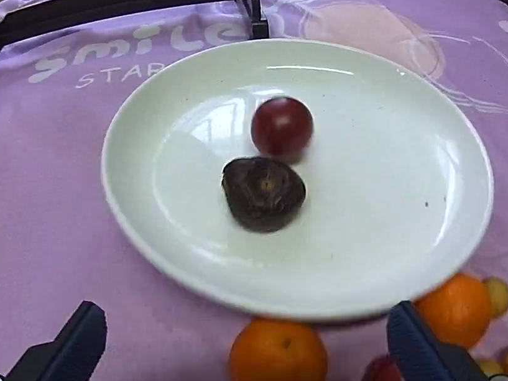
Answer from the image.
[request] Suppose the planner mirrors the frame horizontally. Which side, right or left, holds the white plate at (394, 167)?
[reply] left
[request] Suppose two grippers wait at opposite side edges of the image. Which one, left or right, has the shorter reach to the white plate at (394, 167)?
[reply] right
